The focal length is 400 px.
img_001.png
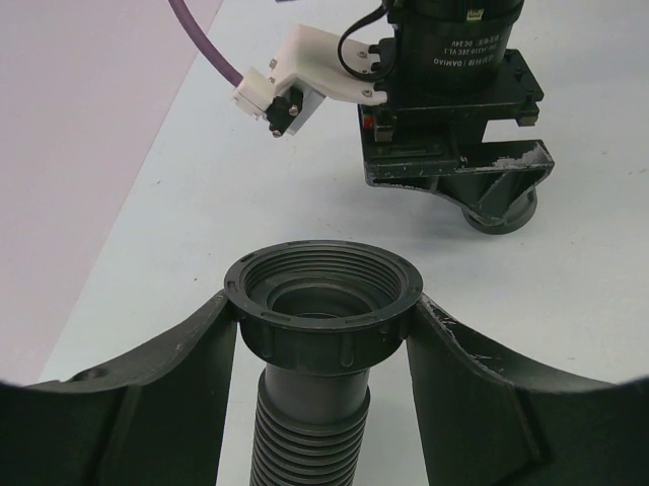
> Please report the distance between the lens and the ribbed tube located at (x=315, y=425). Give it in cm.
13.0 cm.
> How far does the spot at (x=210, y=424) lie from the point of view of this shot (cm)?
11.0 cm.
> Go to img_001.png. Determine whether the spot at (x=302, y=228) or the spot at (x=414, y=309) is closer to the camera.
The spot at (x=414, y=309).
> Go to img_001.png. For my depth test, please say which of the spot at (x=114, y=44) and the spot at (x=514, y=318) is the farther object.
The spot at (x=114, y=44).
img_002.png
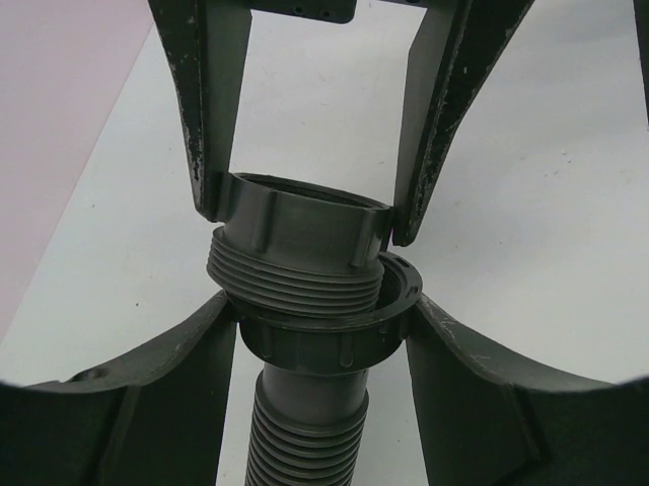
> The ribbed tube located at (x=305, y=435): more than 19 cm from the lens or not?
No.
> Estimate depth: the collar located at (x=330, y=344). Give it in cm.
11.7 cm.
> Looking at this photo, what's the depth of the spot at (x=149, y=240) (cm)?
46.3 cm.
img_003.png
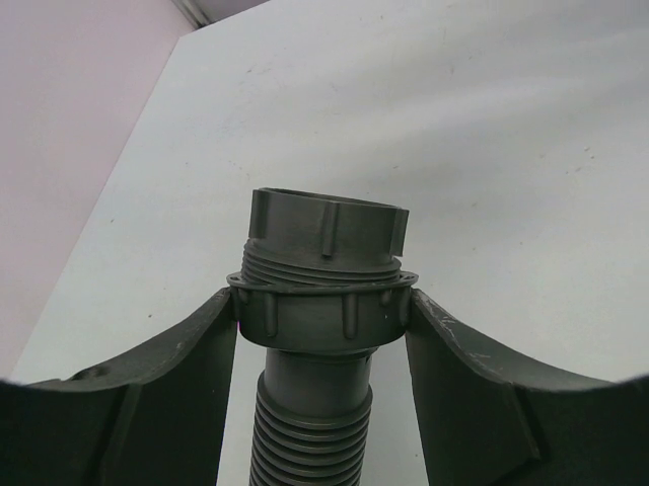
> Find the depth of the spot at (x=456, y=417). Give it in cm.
9.0 cm.
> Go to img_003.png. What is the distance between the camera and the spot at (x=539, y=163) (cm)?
30.1 cm.
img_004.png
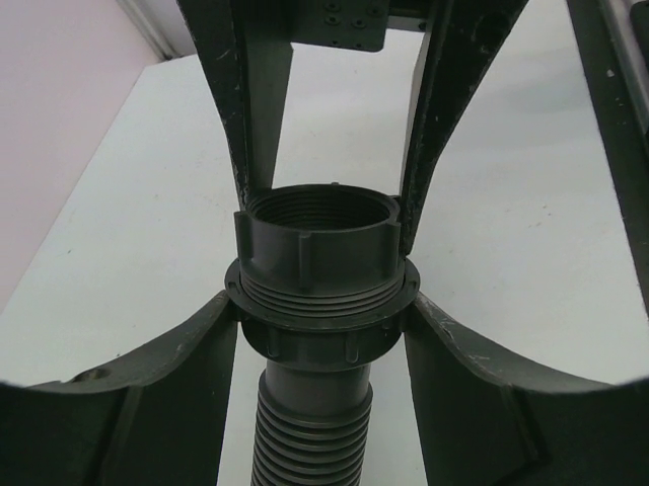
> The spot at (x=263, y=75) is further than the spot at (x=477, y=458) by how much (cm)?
5.8 cm.
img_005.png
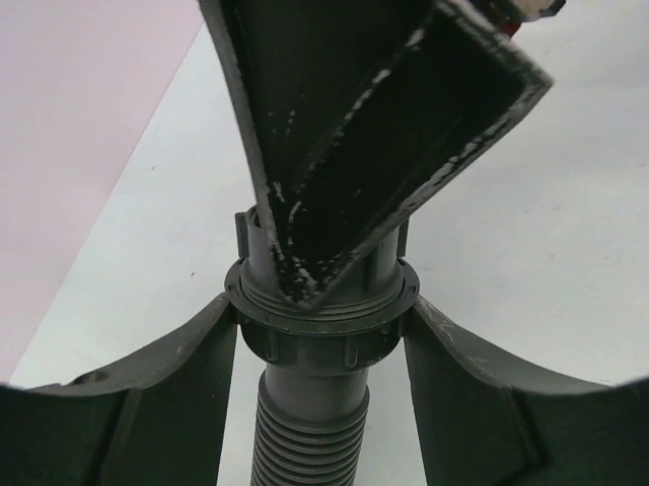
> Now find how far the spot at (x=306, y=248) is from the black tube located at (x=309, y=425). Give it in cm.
7.3 cm.
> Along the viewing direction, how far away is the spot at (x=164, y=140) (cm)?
56.8 cm.
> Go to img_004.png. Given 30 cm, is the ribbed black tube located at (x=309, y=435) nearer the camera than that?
Yes.
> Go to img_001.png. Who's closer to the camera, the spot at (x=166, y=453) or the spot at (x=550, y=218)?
The spot at (x=166, y=453).
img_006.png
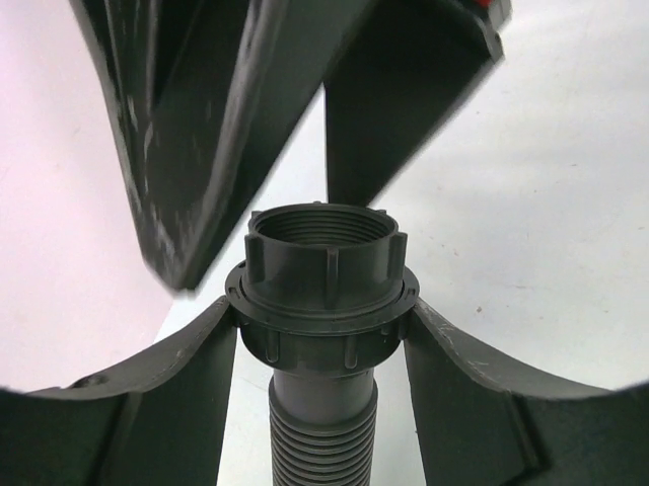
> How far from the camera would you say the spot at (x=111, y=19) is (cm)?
7.5 cm.
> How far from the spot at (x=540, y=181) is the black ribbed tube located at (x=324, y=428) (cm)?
29.5 cm.
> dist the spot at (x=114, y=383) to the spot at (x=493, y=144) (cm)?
38.9 cm.
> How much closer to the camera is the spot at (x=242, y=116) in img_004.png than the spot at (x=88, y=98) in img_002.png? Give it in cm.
47.9 cm.
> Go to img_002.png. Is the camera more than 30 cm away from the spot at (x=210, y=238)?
Yes.
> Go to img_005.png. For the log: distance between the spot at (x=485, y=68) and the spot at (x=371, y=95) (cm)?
2.4 cm.
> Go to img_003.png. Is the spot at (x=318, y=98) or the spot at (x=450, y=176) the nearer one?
The spot at (x=450, y=176).
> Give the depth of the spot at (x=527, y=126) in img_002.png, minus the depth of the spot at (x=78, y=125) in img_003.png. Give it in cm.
-25.5 cm.
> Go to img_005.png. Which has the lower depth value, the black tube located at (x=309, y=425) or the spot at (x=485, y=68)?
The spot at (x=485, y=68).
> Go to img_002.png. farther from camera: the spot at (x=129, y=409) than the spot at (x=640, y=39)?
No.
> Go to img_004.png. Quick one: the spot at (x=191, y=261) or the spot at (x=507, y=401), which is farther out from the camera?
The spot at (x=191, y=261).
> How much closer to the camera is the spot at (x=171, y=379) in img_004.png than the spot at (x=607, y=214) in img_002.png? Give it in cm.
19.4 cm.
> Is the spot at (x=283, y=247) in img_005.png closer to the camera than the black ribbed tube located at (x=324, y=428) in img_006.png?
Yes.
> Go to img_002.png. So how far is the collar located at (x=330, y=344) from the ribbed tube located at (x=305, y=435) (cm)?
4.1 cm.
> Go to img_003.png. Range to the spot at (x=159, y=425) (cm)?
7.7 cm.
